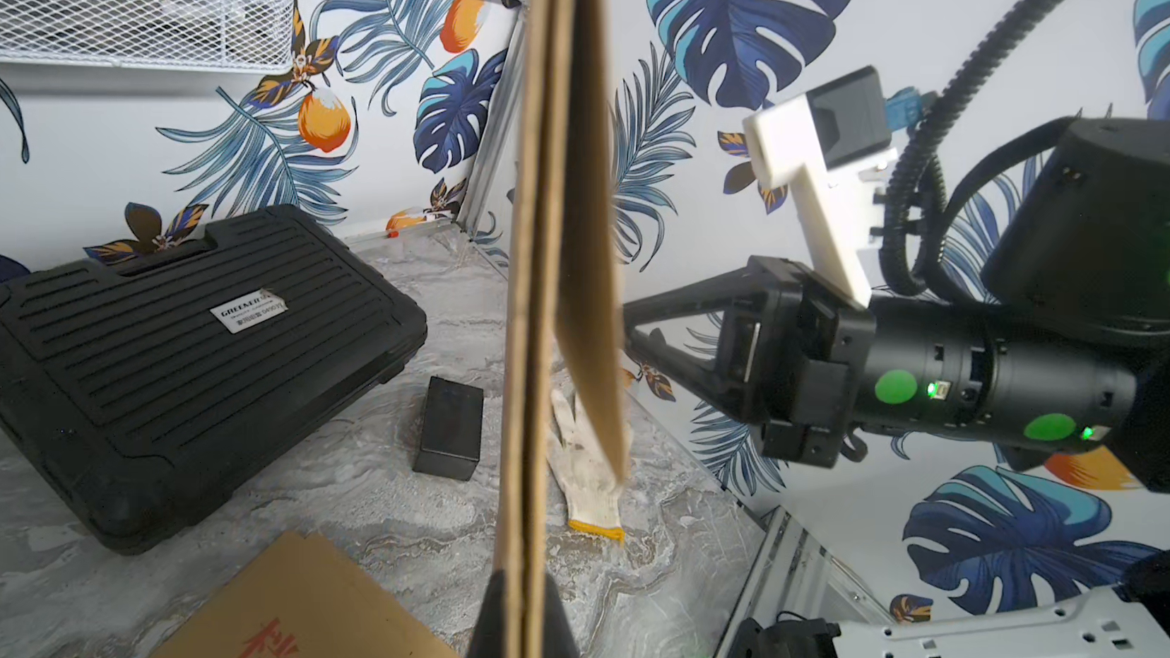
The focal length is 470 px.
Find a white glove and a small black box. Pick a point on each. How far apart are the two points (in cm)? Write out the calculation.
White glove: at (581, 468), depth: about 62.9 cm
Small black box: at (453, 409), depth: about 57.1 cm
Difference across the image: about 18.0 cm
Depth difference = 62.9 - 57.1 = 5.8 cm
Total distance = sqrt(difference across the image^2 + depth difference^2) = sqrt(18.0^2 + 5.8^2) = 18.9 cm
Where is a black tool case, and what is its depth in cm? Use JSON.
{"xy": [148, 406], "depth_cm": 40.8}
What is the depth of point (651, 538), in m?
0.603
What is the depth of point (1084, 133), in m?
0.179
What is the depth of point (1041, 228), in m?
0.194
